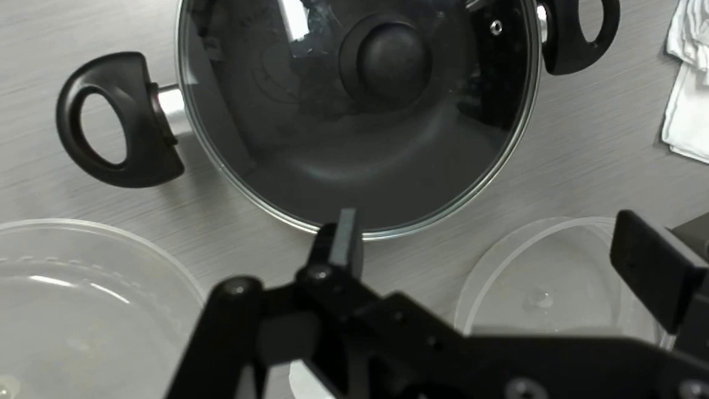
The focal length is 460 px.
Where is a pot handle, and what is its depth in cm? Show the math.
Pixel: (158, 149)
Edge pixels: (91, 61), (135, 187)
Size in pixels = √((135 − 91)² + (187 − 61)²) = 133 px
Real size ≈ 7.7 cm
Distance from the camera = focal length × real size ÷ size in pixels = 460 × 7.7 ÷ 133 = 26.6 cm
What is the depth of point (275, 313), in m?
0.108
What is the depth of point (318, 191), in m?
0.329
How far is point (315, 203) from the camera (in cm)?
32.7
